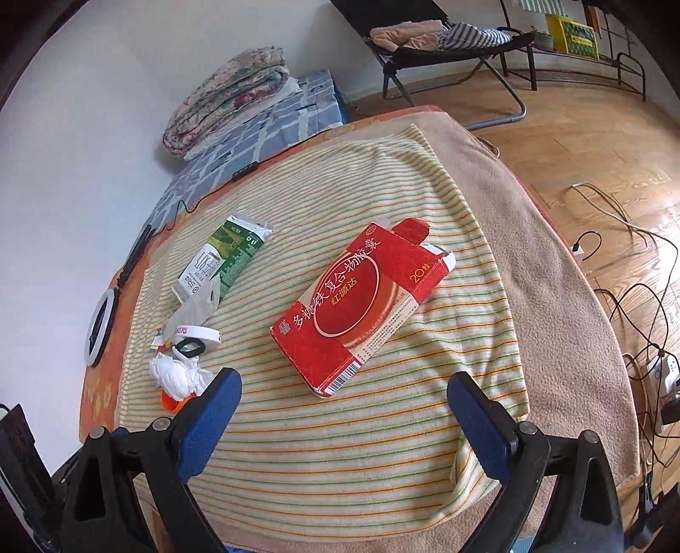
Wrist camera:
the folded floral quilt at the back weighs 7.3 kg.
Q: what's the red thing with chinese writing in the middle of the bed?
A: it's a cardboard product box.
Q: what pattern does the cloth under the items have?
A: it has thin colored stripes on a pale background.
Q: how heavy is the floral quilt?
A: the floral quilt weighs 7.3 kg.
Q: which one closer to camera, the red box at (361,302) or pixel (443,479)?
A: pixel (443,479)
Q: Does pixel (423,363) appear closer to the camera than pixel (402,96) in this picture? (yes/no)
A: yes
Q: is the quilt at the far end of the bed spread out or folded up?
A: it's folded up in a bundle.
